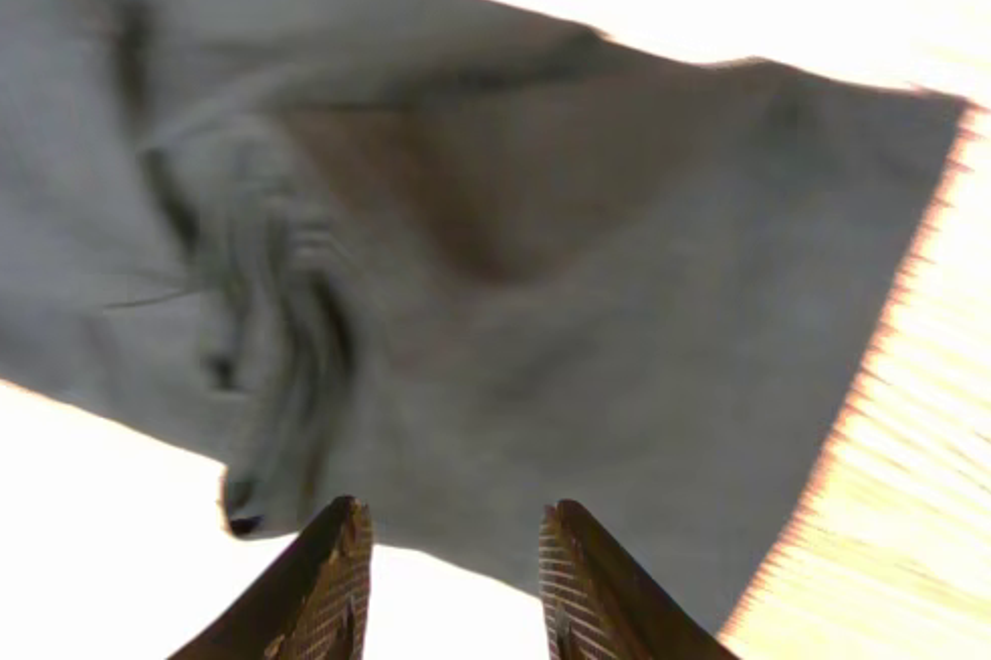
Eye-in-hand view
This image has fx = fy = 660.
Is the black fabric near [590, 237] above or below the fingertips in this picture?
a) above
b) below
a) above
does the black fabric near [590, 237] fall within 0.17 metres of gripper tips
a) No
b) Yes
b) Yes
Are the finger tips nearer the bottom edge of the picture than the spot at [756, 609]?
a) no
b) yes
a) no
